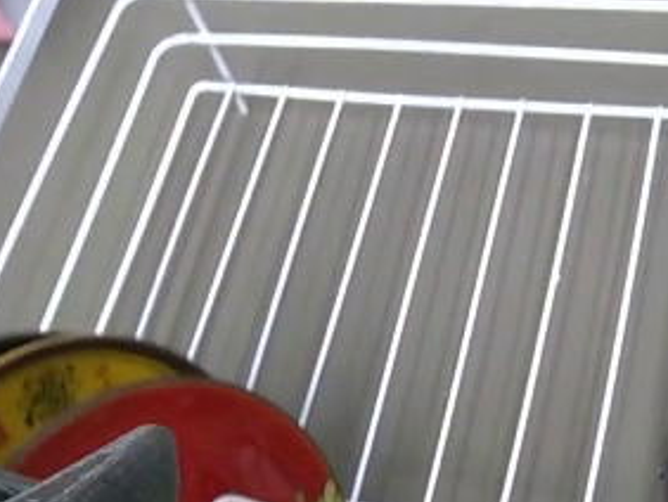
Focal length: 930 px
**Question:** Guess how far point column 69, row 29 is from the lens. Answer in inches. Reply in plain English.
**Answer:** The camera depth at point column 69, row 29 is 22.3 in.

**Question:** Given 30 in, is point column 479, row 465 nearer the camera than that?
**Answer:** yes

**Question:** What depth would a depth sensor at the camera report for point column 617, row 39 in inches? Reply in plain English.
**Answer:** Measured from the camera, point column 617, row 39 is 17.6 in away.

